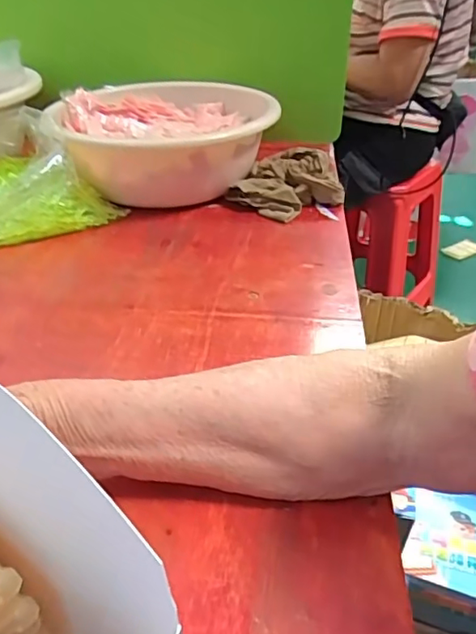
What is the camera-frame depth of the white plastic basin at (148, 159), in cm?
69.7
